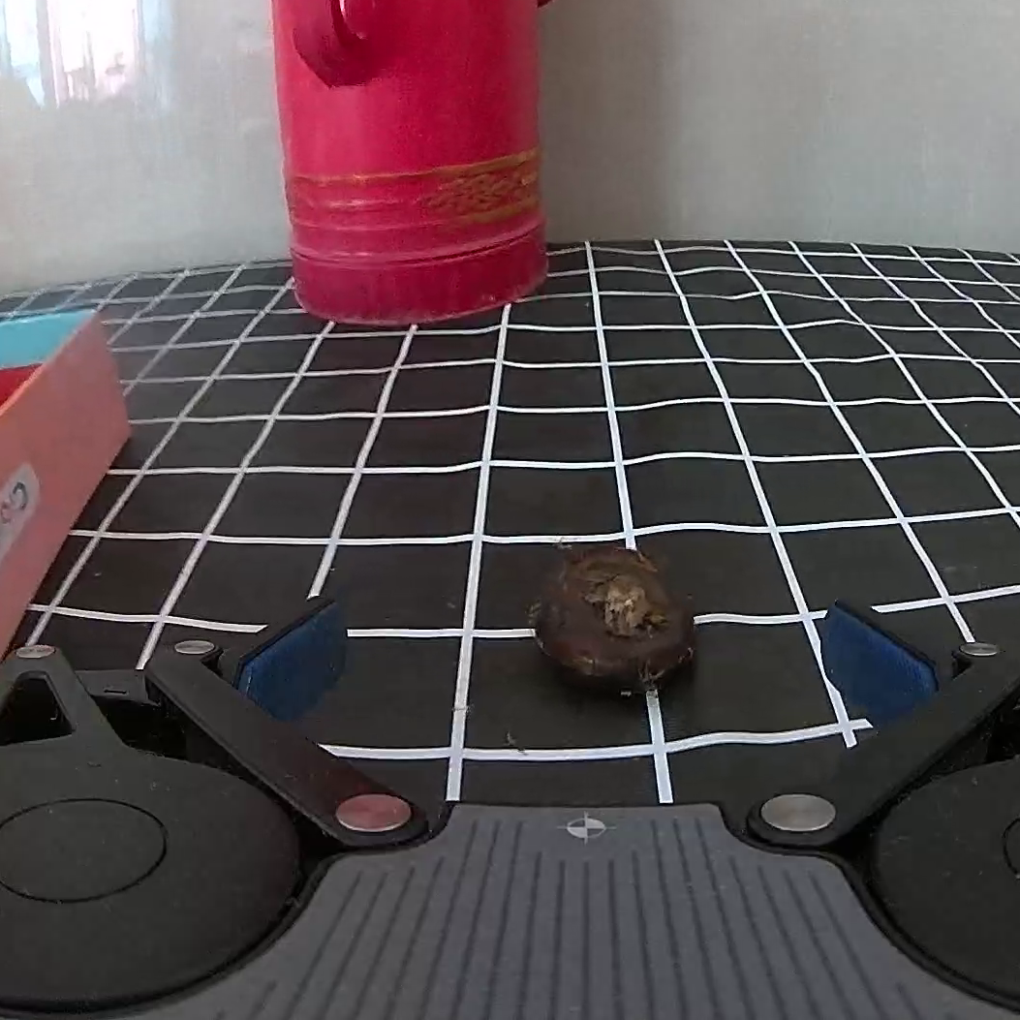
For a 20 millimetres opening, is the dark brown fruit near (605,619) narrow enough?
no
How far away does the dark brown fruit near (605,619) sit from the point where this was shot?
159 millimetres
